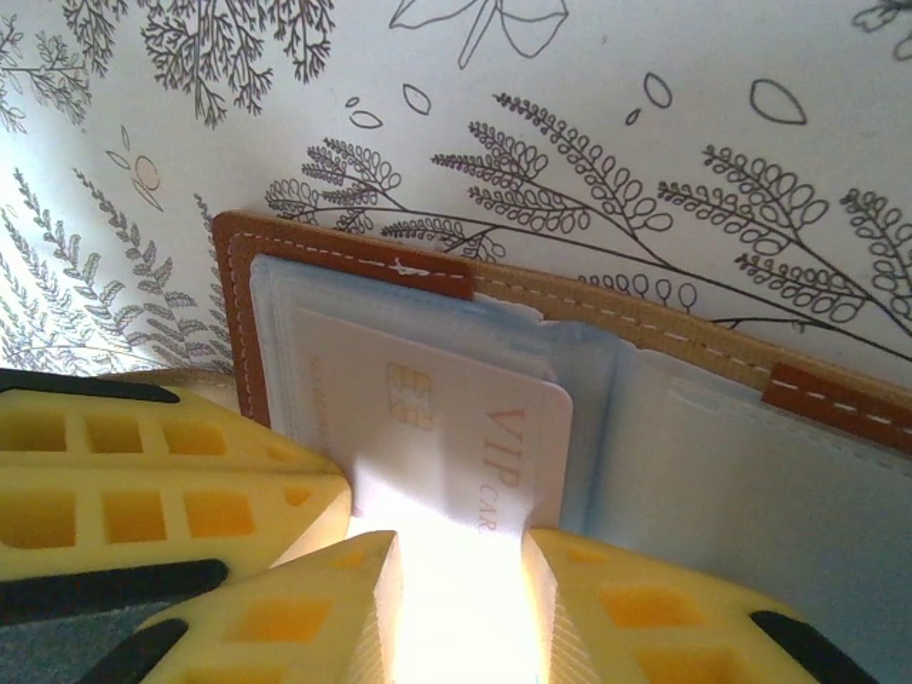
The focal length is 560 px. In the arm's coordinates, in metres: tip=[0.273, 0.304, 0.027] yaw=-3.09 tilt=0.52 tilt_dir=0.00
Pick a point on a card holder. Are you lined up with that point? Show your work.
Card holder: at (730, 466)
Where the gripper would land: (478, 538)
Offset right in the picture ≈ 0.035 m
Offset up in the picture ≈ 0.026 m
Picture right, in the arm's axes = (cos(yaw), sin(yaw)) = (cos(-3.09), sin(-3.09)) = (-0.999, -0.052)
Picture up, in the arm's axes = (-sin(yaw), cos(yaw)) = (0.052, -0.999)
Move = offset right × picture right + offset up × picture up = 0.035 × (-0.999, -0.052) + 0.026 × (0.052, -0.999) = (-0.034, -0.028) m
Target = tip + move = (0.273, 0.304) + (-0.034, -0.028) = (0.239, 0.276) m
Distance to move = √((-0.034)² + (-0.028)²) = 0.044 m
Lined up (within 0.02 m)? 0.044 ≥ 0.02, so no
